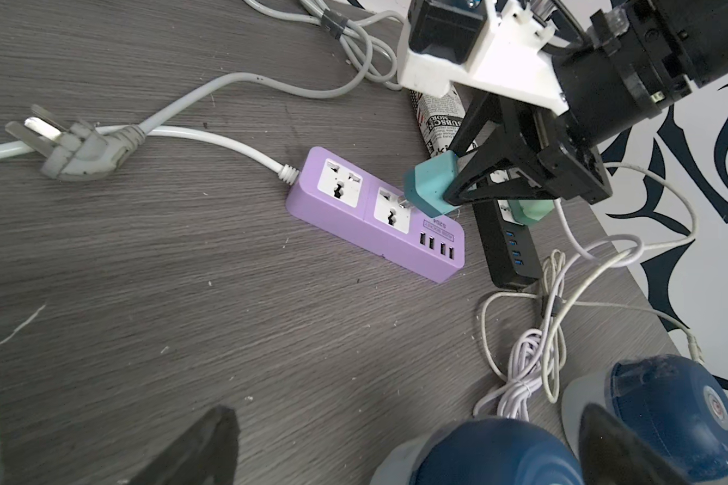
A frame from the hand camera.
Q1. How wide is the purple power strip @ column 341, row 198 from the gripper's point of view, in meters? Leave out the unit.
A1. 0.057

